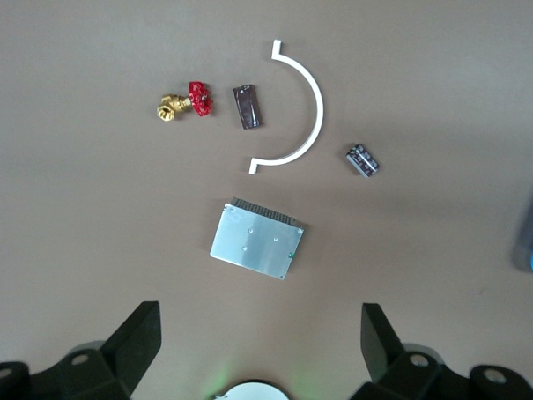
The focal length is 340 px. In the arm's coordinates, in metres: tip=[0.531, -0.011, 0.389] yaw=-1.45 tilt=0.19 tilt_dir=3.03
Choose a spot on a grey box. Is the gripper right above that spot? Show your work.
Grey box: pixel (257, 240)
Going straight down, the gripper lands at: (286, 164)
Gap right in the image: about -0.047 m
Gap up in the image: about -0.117 m
Image right, in the arm's axes = (cos(yaw), sin(yaw)) = (cos(-1.45), sin(-1.45)) = (0.121, -0.993)
Image up, in the arm's axes = (-sin(yaw), cos(yaw)) = (0.993, 0.121)
Move = gap right * image right + gap up * image up = -0.047 * (0.121, -0.993) + (-0.117) * (0.993, 0.121) = (-0.122, 0.033) m
Goal = tip + move = (0.531, -0.011) + (-0.122, 0.033) = (0.409, 0.022) m
Distance to move = sqrt((-0.122)^2 + 0.033^2) = 0.126 m
Lined up (within 0.02 m)? 0.126 >= 0.02, so no
